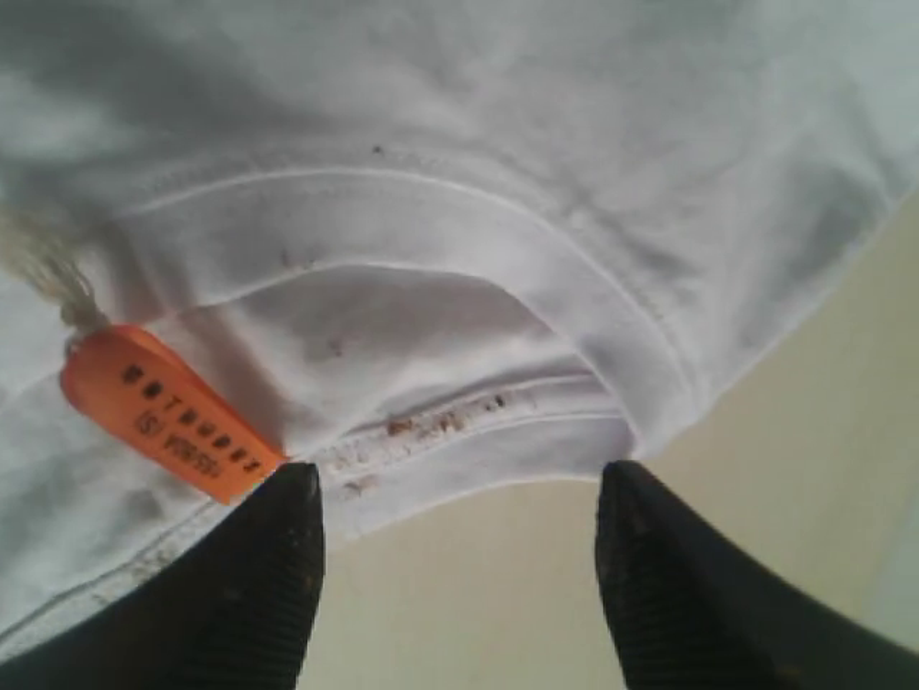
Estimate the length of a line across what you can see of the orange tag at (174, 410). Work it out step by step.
Actual span ~ 1.4 cm
Opposite edges: (143, 453), (199, 379)
Apparent span = sqrt((199 - 143)**2 + (453 - 379)**2) = 93 px
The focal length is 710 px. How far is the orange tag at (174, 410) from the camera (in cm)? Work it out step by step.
Depth = focal length * actual span / apparent span = 710 * 1.4 / 93 = 10.7 cm
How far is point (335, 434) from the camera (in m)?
0.142
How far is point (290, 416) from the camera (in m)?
0.135
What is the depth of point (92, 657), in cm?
6.5
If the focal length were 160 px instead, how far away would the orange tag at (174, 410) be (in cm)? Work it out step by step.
Depth = focal length * actual span / apparent span = 160 * 1.4 / 93 = 2.4 cm
